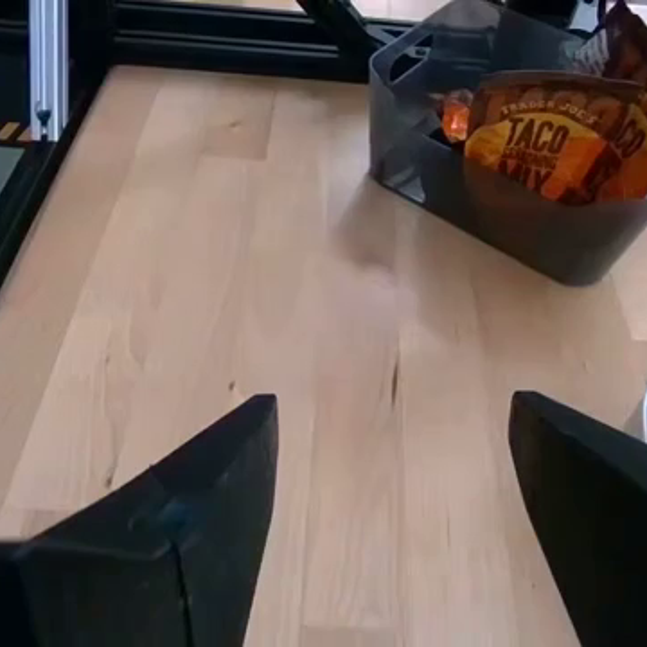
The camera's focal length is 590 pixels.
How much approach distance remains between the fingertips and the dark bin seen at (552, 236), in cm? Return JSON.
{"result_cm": 25.4}
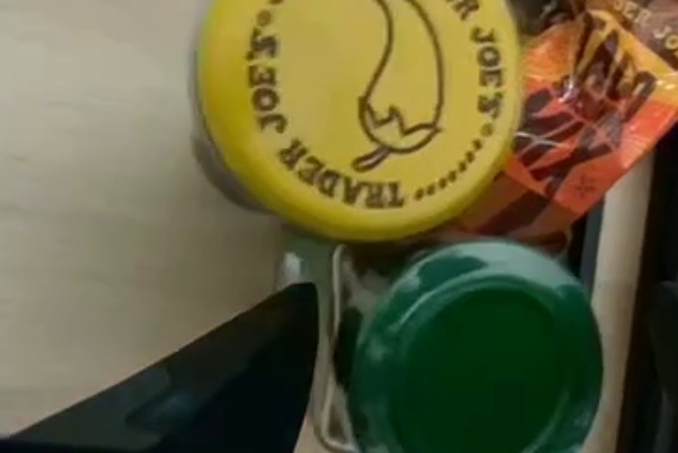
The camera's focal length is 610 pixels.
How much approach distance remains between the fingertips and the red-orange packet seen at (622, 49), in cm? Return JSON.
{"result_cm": 9.6}
